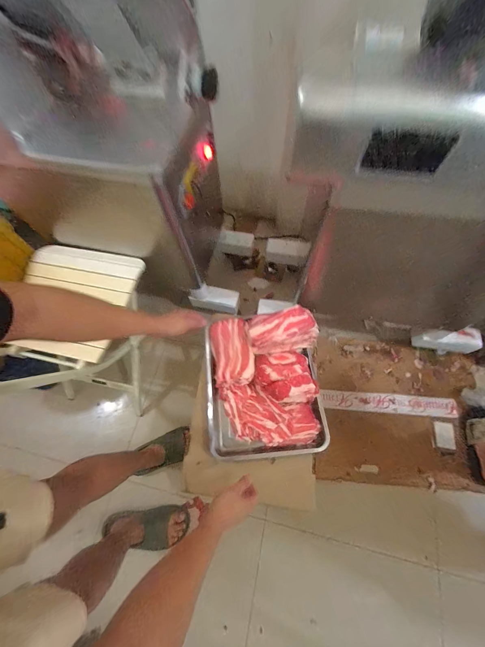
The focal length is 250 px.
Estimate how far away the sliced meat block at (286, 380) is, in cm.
75.6
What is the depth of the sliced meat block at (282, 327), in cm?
77.1
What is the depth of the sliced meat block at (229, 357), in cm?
78.7
